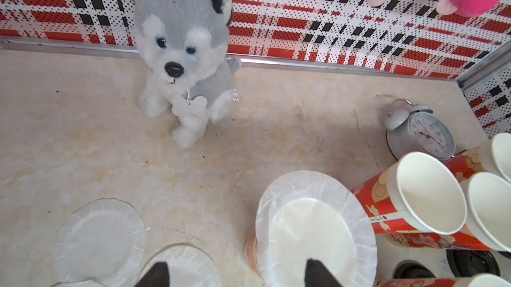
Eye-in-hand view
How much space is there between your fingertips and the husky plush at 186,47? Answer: 23.9cm.
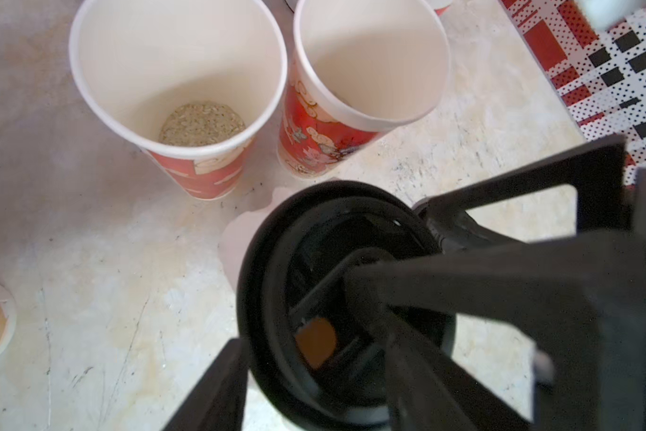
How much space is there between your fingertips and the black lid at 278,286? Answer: 2.2cm.
